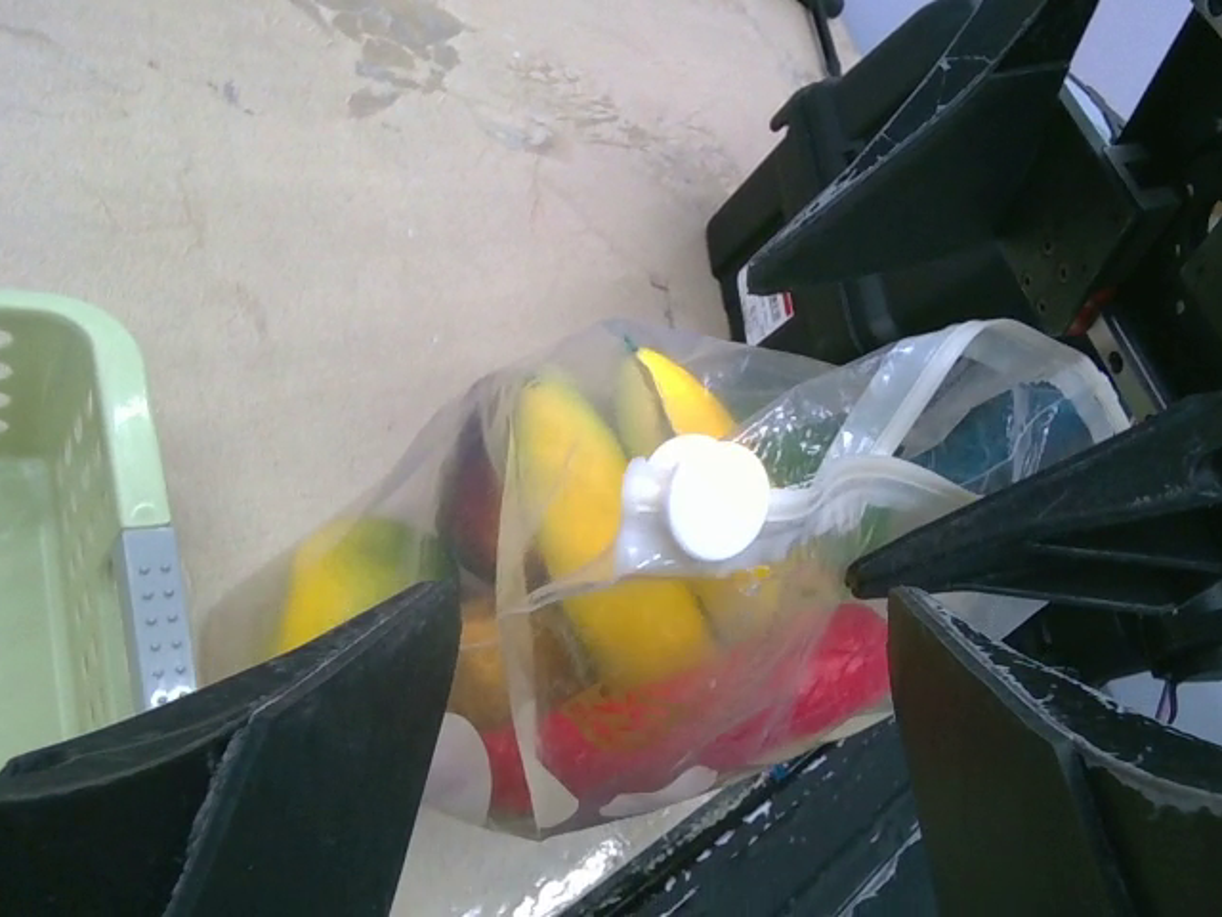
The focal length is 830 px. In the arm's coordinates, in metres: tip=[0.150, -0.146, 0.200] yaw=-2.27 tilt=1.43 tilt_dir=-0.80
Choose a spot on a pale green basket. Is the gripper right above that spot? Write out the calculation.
Pale green basket: at (41, 621)
Where the gripper would land: (557, 659)
Offset right in the image ≈ -0.098 m
Offset up in the image ≈ 0.030 m
Image right, in the arm's axes = (cos(yaw), sin(yaw)) = (cos(-2.27), sin(-2.27)) = (-0.644, -0.765)
Image up, in the arm's axes = (-sin(yaw), cos(yaw)) = (0.765, -0.644)
Move = offset right · image right + offset up · image up = -0.098 · (-0.644, -0.765) + 0.030 · (0.765, -0.644) = (0.086, 0.056) m
New position = tip + move = (0.150, -0.146) + (0.086, 0.056) = (0.236, -0.090) m
Distance to move = √(0.086² + 0.056²) = 0.103 m
Lined up (within 0.02 m)? 0.103 ≥ 0.02, so no
